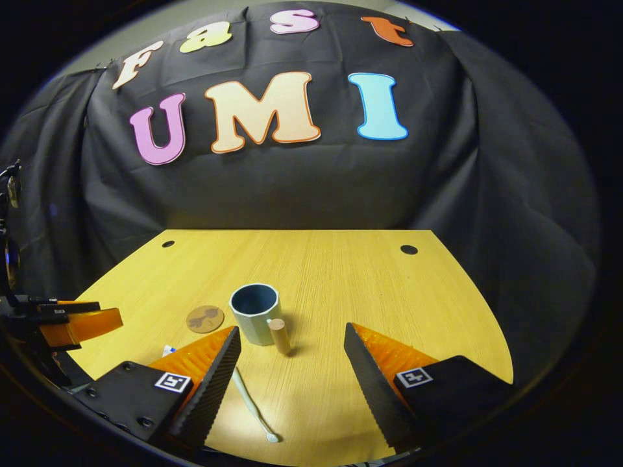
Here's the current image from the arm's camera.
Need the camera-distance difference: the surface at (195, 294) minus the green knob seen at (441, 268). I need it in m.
I don't see the green knob anywhere in the frame.

Could you estimate how far the surface at (415, 174) is from the camera? I need it in m.
0.628 metres.

What's the distance to the coaster from the camera position? I need it in m.
0.360 metres.

